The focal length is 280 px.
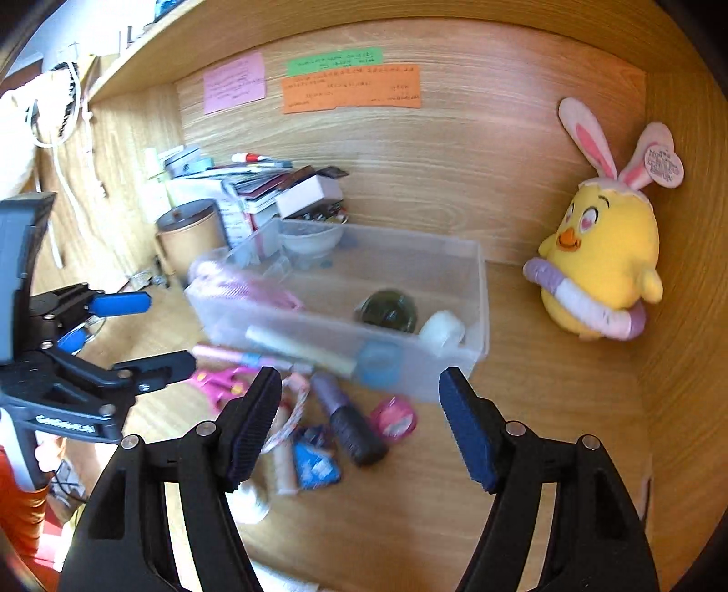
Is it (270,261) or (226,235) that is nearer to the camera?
(270,261)

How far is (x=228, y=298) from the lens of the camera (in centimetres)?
21.0

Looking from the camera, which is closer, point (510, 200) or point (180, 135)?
point (510, 200)

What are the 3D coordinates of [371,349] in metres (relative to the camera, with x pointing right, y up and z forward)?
(0.009, -0.033, 0.195)

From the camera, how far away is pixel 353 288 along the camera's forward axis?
0.343 meters

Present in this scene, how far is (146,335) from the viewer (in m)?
0.291

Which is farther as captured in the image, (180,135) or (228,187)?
(180,135)

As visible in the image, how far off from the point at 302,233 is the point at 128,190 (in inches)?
14.19

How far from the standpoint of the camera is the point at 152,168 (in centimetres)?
28.6

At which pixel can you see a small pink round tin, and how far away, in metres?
[394,418], 0.198 metres

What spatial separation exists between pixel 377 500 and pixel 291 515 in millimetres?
60

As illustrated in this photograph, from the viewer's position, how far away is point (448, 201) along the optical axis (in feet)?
1.172

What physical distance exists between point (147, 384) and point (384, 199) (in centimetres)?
36.9

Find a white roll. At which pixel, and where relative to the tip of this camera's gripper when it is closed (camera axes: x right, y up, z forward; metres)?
(442, 328), offset (0.069, 0.014, 0.101)

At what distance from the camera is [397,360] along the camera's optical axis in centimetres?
19.5

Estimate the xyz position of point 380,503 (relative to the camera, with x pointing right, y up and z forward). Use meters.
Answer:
(0.015, -0.136, 0.155)

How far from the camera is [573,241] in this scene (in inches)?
8.57

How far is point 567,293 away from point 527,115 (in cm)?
22.4

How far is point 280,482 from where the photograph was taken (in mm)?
158
